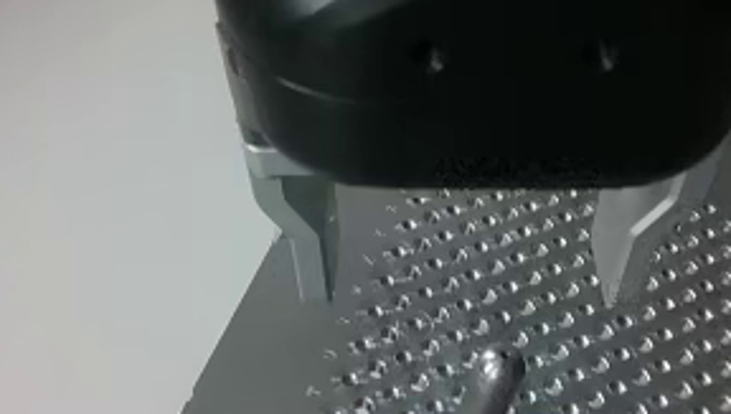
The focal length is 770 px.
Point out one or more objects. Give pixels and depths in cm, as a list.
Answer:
- upright post (488, 377): 17.7 cm

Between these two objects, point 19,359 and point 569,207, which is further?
point 569,207

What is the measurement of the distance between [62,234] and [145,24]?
198 mm

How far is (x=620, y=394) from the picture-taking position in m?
0.352

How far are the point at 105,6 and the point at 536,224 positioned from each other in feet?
1.121

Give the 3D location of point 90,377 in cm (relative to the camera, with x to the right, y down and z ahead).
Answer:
(-12.2, 7.6, 35.0)

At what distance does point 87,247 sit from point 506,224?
0.719 ft

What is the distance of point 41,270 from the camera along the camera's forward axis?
391 mm

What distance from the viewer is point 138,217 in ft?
1.386

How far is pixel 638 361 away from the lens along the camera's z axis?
0.365 meters

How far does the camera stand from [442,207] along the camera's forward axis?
1.382 ft

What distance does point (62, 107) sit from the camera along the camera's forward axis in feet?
1.570

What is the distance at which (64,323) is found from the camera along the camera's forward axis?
1.214 feet

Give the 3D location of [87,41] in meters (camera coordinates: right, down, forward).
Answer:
(-0.182, -0.108, 0.527)

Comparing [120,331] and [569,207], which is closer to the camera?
[120,331]

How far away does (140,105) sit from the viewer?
0.487 metres

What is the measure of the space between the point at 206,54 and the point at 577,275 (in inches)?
11.39

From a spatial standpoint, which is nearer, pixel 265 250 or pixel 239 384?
pixel 239 384
